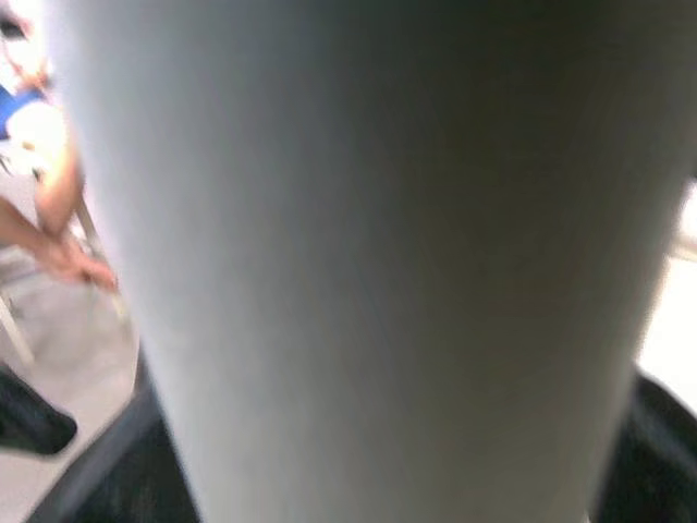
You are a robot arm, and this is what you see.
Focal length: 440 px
Give me the depth of the spot at <343, 436>. Tell me briefly.

6.4 cm or so.

Give me the depth of the spot at <391, 435>. Tell me briefly.

6.0 cm or so.

Give me the depth of the spot at <555, 394>. Tell me briefly.

5.7 cm or so.

Give me the depth of the spot at <222, 257>. Tell me briefly.

6.2 cm or so.

Give me the depth of the spot at <598, 327>. Tell me briefly.

5.6 cm or so.

Give me the depth of the spot at <513, 442>. Tell me briefly.

6.1 cm or so.

What's the z-distance of the spot at <317, 64> from the camera? Answer in a sentence.

I'd estimate 4.7 cm.

How far is it from the spot at <391, 435> over to the spot at <555, 394>? Tell me briefly.

Approximately 2.2 cm.

